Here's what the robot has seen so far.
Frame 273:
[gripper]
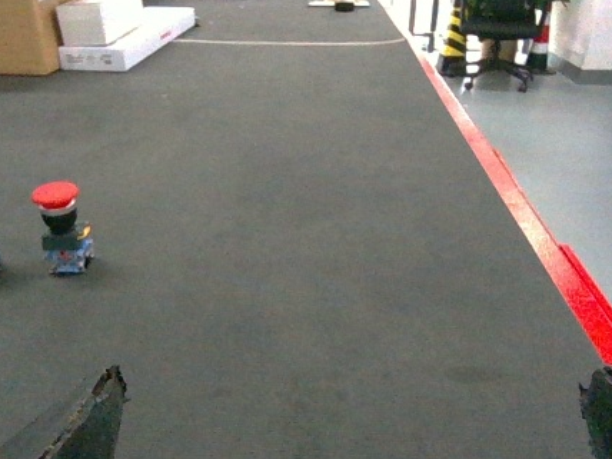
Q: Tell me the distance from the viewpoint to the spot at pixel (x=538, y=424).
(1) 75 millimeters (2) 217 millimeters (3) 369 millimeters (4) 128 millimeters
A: 3
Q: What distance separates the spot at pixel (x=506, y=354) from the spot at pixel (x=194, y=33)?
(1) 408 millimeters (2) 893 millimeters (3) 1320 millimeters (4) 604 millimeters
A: 3
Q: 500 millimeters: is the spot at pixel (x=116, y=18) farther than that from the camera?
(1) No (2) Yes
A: 2
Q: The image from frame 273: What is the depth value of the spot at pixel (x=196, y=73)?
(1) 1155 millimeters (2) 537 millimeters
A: 1
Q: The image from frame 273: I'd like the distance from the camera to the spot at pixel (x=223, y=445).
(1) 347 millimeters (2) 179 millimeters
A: 1
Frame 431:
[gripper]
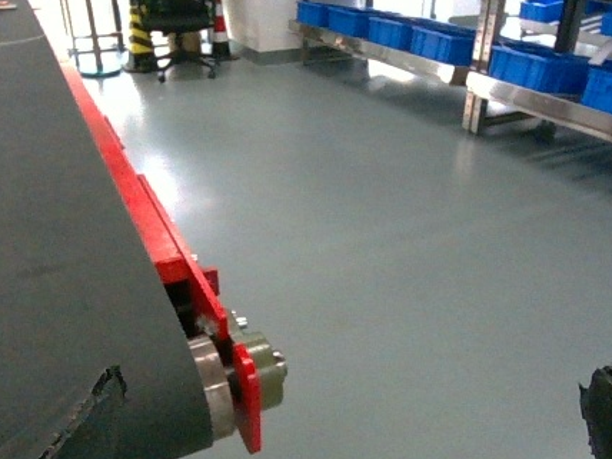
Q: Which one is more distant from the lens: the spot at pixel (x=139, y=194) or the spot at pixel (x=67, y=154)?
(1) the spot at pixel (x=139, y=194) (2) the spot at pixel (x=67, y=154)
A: 2
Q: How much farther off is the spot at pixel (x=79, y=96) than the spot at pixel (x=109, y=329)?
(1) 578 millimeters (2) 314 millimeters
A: 1
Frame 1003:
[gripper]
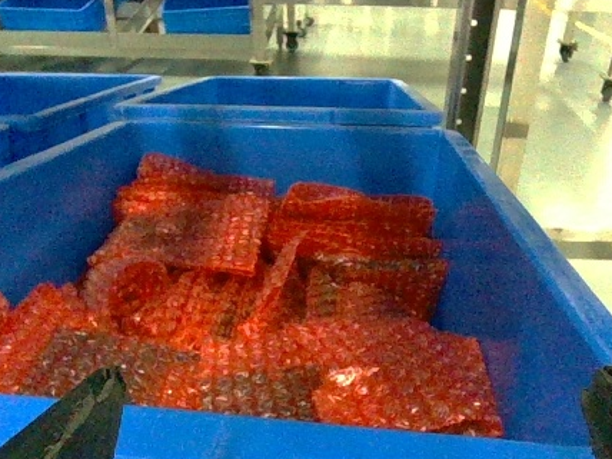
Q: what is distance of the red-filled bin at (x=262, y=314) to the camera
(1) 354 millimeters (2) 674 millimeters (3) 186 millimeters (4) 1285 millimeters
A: 1
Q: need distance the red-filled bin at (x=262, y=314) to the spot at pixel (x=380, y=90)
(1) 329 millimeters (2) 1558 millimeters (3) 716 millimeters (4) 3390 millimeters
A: 3
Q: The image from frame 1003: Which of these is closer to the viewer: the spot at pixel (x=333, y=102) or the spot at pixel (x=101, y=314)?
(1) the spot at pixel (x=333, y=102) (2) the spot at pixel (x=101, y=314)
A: 2
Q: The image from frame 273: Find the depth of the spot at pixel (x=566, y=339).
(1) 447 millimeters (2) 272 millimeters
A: 1
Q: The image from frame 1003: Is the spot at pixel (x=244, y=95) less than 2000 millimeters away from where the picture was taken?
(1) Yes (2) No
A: 1
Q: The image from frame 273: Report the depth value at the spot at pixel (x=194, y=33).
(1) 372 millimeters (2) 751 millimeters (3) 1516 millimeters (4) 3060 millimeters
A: 3
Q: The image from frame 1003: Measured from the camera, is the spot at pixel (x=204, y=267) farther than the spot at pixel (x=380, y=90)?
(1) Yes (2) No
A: 2
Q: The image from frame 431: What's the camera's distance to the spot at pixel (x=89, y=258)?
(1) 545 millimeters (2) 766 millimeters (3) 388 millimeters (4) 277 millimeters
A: 1
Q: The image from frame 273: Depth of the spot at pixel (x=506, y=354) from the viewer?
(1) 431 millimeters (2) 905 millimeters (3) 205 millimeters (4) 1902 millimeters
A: 1
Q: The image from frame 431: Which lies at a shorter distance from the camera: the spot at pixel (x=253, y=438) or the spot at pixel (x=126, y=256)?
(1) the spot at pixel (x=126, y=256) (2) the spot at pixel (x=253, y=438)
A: 2
